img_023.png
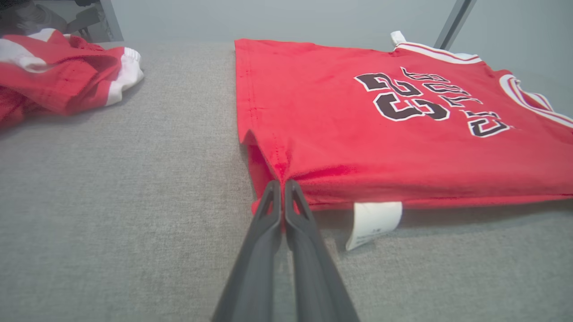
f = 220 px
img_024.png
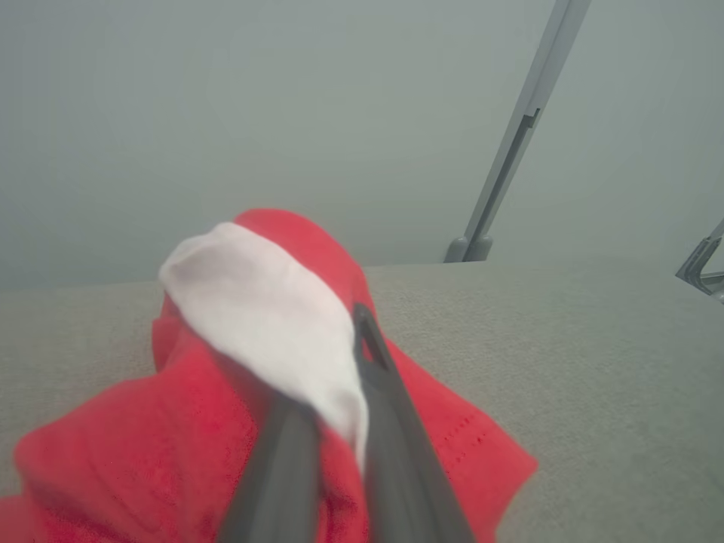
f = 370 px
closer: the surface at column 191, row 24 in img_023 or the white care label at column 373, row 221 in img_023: white care label at column 373, row 221 in img_023
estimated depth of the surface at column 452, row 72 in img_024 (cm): 57
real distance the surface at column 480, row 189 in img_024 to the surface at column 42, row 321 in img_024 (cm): 71
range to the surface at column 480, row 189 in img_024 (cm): 75
